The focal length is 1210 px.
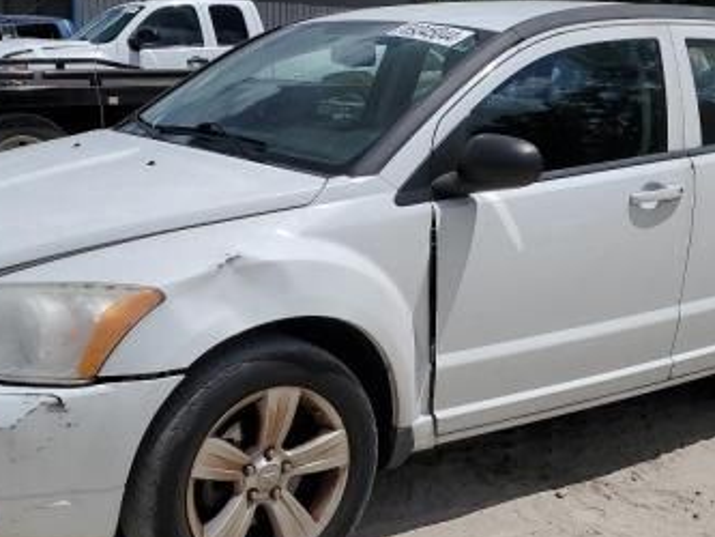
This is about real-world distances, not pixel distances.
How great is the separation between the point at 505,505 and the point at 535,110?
1338 mm

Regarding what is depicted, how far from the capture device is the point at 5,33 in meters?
19.5

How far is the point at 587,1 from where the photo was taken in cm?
461

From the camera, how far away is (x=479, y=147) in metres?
3.52

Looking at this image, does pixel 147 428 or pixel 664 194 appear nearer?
pixel 147 428

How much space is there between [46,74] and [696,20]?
21.8 feet

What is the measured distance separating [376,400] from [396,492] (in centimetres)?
70

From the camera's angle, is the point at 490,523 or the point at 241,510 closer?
the point at 241,510

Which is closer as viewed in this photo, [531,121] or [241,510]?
[241,510]

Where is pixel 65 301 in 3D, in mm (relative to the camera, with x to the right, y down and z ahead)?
(-731, 84, 3020)

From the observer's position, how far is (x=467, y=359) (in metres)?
3.72

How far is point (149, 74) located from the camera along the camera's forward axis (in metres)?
10.5

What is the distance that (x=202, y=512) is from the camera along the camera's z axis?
3.27m

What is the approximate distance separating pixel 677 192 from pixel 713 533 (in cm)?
116

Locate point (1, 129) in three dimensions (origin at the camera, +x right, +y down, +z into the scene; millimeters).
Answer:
(-2863, -1109, 9751)

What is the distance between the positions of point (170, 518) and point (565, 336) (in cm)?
150

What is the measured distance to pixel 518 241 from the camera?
3.76m

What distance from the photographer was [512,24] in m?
4.00

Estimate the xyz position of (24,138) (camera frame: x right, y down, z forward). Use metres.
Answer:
(-2.71, -1.05, 9.87)

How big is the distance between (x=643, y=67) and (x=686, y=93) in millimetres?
199

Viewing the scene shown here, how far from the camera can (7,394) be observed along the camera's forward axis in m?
2.94
